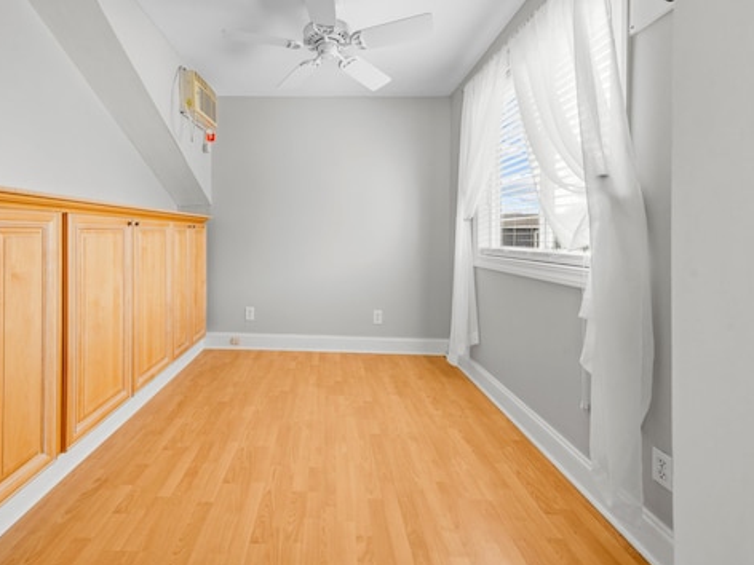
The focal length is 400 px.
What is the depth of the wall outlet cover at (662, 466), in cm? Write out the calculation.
Edge pixels: (653, 447), (670, 491)
Actual size ≈ 15.1 cm
Apparent size = sqrt((670 - 653)^2 + (491 - 447)^2) = 47 px
Distance = focal length * actual size / apparent size = 400 * 15.1 / 47 = 128.5 cm
